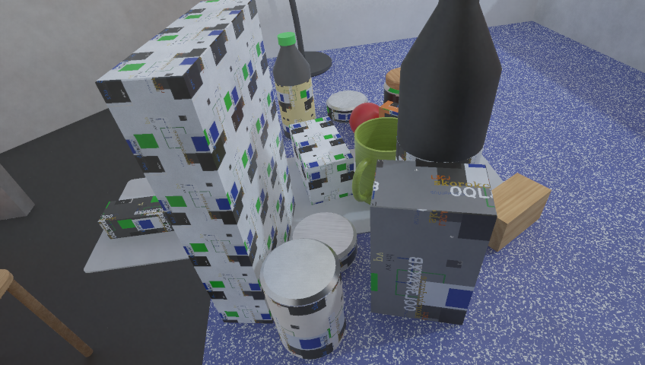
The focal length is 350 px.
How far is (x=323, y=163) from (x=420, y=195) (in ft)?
0.722

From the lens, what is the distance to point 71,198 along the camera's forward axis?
1935mm

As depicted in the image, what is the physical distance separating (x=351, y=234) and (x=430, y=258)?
137mm

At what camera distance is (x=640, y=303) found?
1.232 ft

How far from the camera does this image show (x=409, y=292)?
355 mm

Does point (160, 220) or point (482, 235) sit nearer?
point (482, 235)

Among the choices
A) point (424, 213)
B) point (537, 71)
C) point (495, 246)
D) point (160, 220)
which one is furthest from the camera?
point (537, 71)

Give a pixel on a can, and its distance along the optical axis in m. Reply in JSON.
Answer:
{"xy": [344, 105], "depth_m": 0.701}

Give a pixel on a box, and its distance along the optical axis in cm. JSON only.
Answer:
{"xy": [428, 237], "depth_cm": 29.8}

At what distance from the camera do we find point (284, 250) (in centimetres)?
33.5

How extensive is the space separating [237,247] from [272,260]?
0.121 ft

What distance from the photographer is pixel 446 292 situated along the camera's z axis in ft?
1.124

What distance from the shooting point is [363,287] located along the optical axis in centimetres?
42.2

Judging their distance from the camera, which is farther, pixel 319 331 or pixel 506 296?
pixel 506 296

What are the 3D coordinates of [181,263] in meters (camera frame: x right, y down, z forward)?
(-0.608, 0.349, 1.514)

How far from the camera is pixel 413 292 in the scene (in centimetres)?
35.4

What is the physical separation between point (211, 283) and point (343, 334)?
14.7 centimetres

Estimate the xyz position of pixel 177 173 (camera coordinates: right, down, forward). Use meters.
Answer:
(-0.106, -0.006, 0.258)

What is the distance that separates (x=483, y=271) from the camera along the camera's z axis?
1.388ft

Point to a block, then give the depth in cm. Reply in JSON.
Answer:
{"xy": [516, 208], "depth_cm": 42.3}
